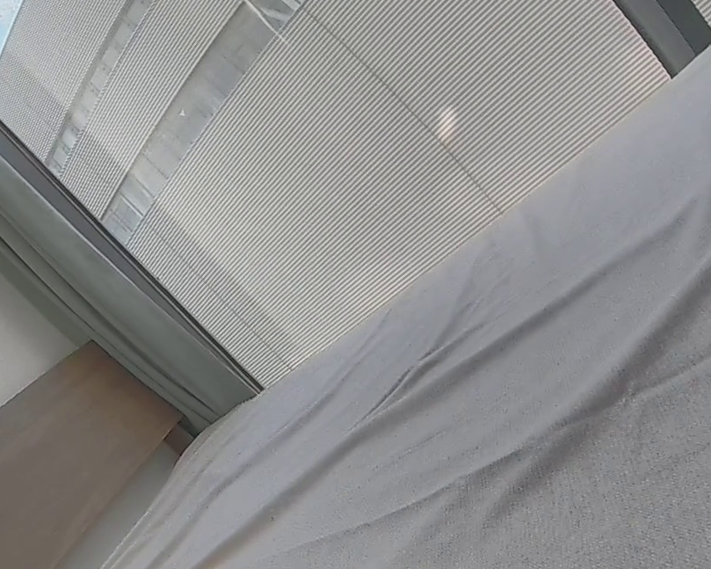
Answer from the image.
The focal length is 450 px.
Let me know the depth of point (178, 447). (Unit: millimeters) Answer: ~1302 millimeters
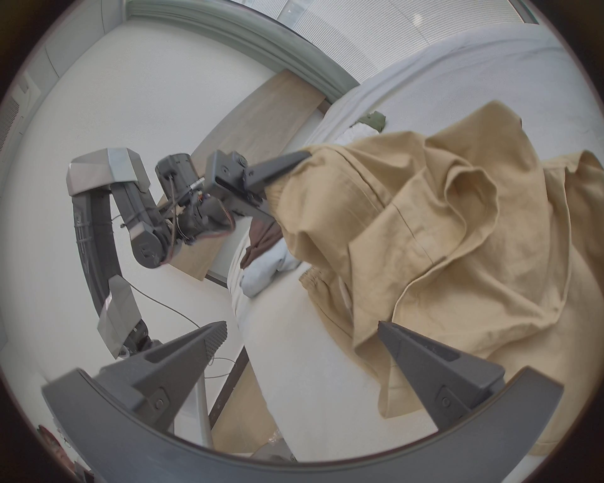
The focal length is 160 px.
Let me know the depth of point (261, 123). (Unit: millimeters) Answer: ~815 millimeters
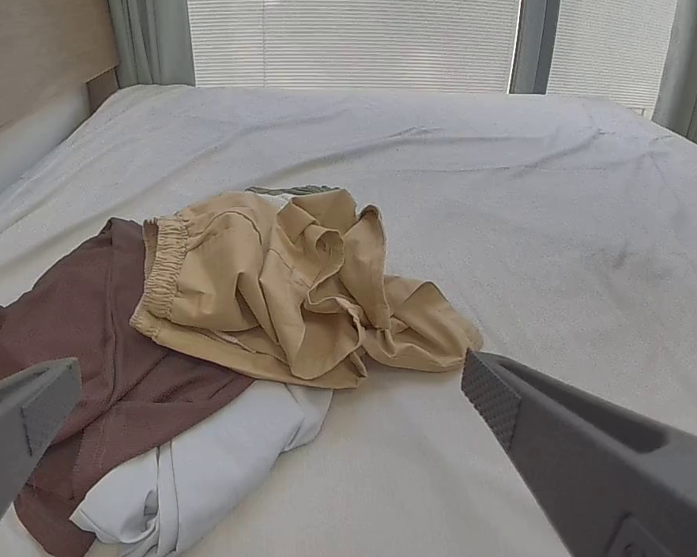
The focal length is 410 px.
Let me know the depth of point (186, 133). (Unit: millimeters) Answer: ~873 millimeters
